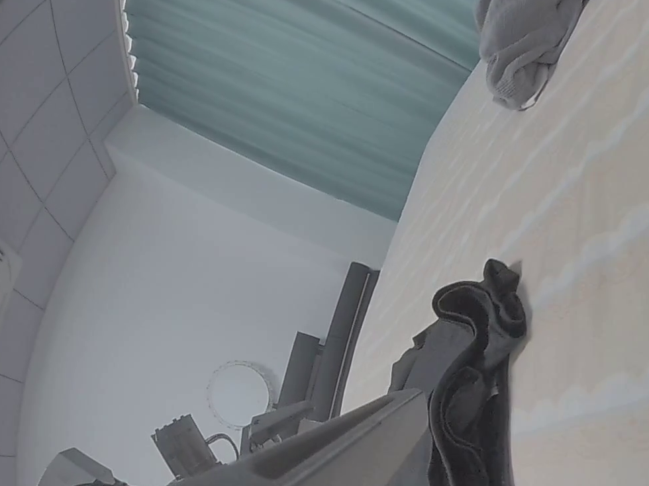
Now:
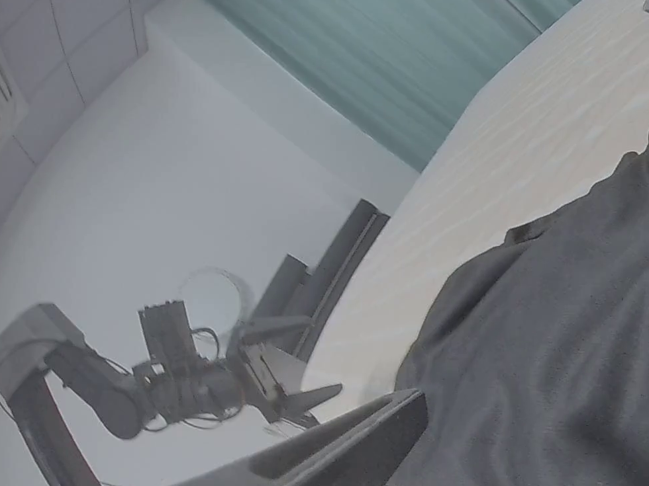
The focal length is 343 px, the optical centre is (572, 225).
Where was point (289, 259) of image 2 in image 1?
[300, 336]
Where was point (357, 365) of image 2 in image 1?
hidden
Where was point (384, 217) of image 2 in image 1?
[375, 275]
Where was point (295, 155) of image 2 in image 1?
[280, 237]
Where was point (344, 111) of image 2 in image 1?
[315, 184]
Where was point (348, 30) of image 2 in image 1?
[296, 111]
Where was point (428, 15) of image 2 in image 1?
[365, 80]
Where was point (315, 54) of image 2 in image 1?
[273, 139]
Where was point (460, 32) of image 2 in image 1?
[398, 88]
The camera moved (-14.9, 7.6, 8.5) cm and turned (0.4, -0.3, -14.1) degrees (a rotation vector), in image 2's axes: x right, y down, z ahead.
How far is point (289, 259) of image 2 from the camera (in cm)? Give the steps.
Same point in image 1: (300, 336)
Lens distortion: too large to triangulate
Estimated depth ≈ 181.4 cm
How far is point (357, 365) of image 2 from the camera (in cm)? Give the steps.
Same point in image 1: hidden, so can't triangulate
Estimated depth ≈ 45.3 cm
